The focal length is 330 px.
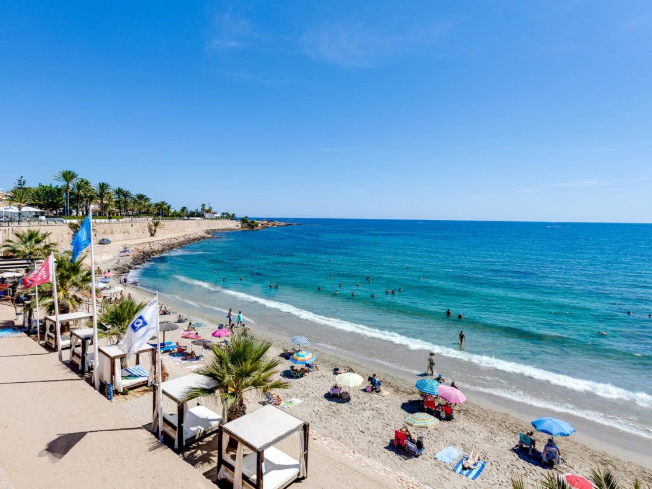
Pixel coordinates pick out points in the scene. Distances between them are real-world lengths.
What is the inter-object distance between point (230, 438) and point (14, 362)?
38.5 ft

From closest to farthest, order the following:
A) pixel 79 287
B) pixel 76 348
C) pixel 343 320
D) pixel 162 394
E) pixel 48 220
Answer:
1. pixel 162 394
2. pixel 76 348
3. pixel 79 287
4. pixel 343 320
5. pixel 48 220

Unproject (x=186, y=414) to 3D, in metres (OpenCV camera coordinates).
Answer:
(-4.78, 5.87, 11.29)

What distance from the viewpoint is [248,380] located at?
989 cm

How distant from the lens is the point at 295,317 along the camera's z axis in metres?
31.9

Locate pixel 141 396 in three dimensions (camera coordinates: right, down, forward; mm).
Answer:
(-7608, 6305, 13614)

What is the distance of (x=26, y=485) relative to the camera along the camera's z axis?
7.91 m

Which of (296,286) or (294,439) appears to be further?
(296,286)

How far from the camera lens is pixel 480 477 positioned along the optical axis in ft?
37.5

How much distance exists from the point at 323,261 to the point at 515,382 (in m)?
52.2

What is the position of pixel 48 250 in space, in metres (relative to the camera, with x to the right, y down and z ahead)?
(-21.84, 0.52, 26.11)

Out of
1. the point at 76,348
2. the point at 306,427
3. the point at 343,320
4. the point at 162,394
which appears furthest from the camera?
the point at 343,320

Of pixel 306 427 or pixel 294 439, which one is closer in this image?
pixel 306 427

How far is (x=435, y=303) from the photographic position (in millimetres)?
36779

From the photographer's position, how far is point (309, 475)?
9.63 meters

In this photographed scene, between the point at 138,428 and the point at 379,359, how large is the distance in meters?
15.6

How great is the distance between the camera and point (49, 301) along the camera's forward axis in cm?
1741

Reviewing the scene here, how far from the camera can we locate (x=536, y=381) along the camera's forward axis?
19.5 m

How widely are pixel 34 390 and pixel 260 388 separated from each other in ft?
29.9

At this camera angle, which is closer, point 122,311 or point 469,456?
point 469,456

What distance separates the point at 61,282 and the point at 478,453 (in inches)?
874

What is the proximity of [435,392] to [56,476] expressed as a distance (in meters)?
14.2

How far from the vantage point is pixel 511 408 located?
54.8 ft
